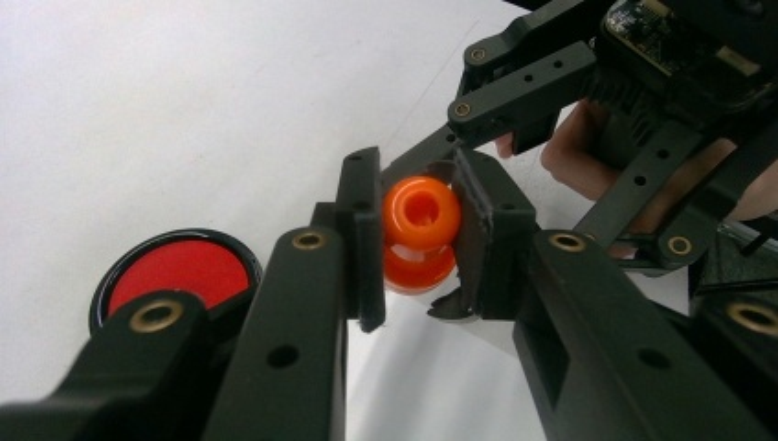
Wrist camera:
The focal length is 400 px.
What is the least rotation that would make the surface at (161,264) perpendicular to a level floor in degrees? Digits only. 89
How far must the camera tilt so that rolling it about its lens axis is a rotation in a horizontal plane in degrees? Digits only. 36
